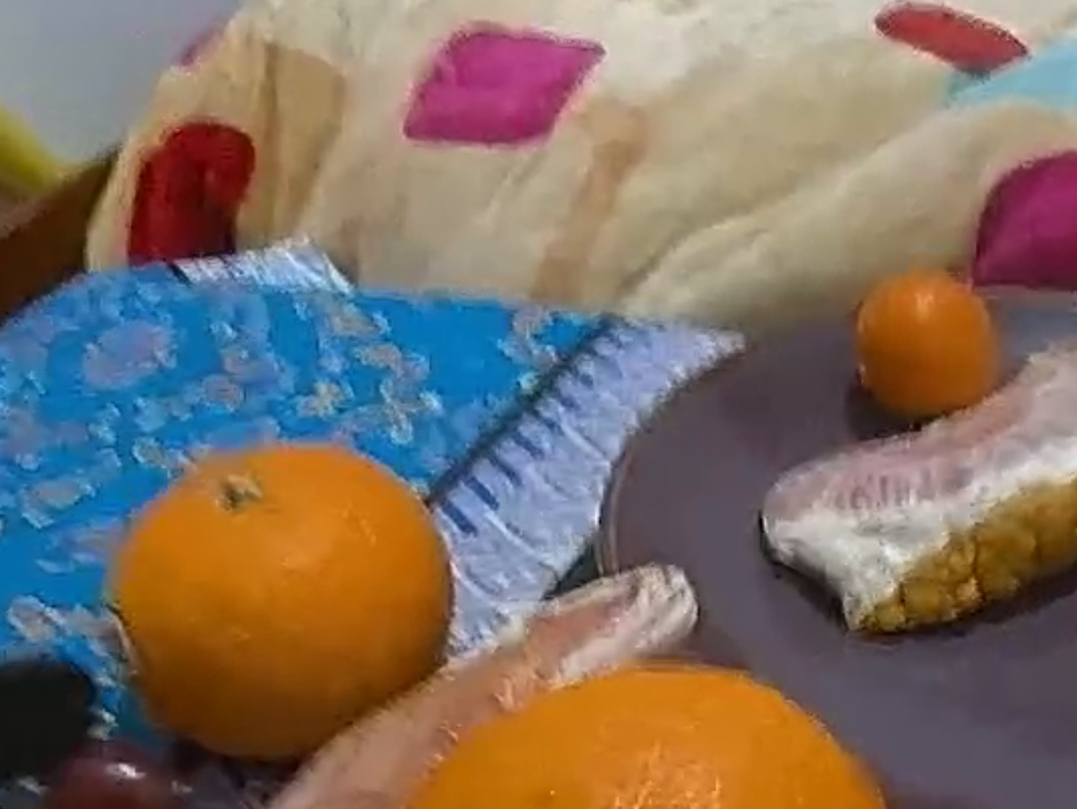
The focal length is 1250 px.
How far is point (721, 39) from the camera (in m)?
0.572
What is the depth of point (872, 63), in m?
0.541
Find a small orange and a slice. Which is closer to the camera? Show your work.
Small orange: at (275, 594), depth ≈ 19.9 cm
Slice: at (936, 521), depth ≈ 22.5 cm
Comparison: 19.9 < 22.5
Answer: small orange
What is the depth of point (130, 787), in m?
0.201
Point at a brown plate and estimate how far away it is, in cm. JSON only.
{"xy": [1037, 757], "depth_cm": 20.1}
